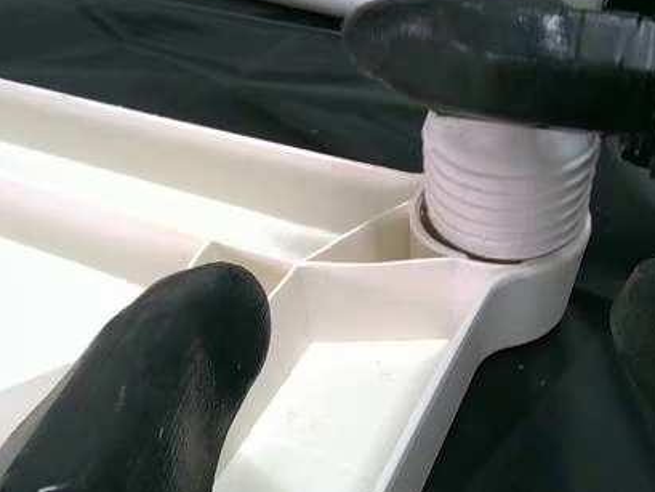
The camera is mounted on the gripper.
Prompt: Measure how much further back point 481,223 is relative to point 450,12. Measure in m.
Response: ~0.049 m

Prompt: Is point 338,338 farther from the camera than point 316,101?
Response: no

Prompt: what is distance of point 306,375 to the camera
Measure in m.
Response: ~0.184 m

Prompt: How much distance lies between point 306,375 and point 481,223, point to point? Measure in m.
Response: ~0.065 m

Prompt: How far is point 316,101 away from point 338,338? Measure in m.
Response: ~0.157 m

Prompt: the depth at point 522,390? Measure in m.
Response: ~0.187 m

Prompt: Need depth of point 575,465 from the camera. Measure in m.
Response: ~0.167 m

